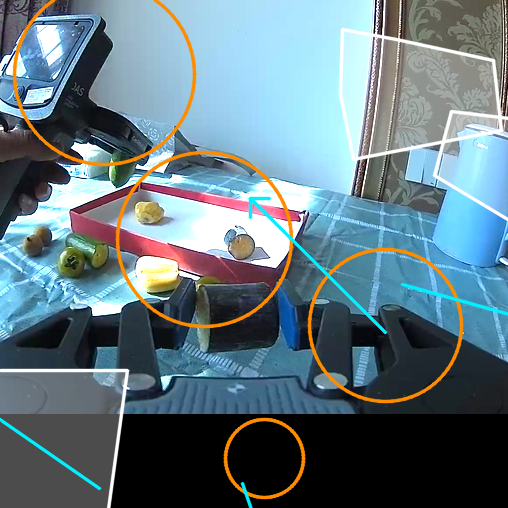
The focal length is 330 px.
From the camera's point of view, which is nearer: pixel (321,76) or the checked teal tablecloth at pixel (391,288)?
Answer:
checked teal tablecloth at pixel (391,288)
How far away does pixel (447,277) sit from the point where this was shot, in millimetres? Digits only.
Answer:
422
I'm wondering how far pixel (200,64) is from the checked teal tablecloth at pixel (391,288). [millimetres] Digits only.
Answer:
875
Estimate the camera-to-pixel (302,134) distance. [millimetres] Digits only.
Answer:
913
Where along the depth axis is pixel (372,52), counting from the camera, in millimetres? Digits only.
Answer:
709
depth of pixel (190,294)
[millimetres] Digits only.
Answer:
119
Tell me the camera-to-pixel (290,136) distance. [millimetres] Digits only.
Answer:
929
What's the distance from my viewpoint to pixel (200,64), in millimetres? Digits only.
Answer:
967
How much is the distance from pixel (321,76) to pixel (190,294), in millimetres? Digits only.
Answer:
854
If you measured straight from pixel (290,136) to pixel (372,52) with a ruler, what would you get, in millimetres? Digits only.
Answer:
341
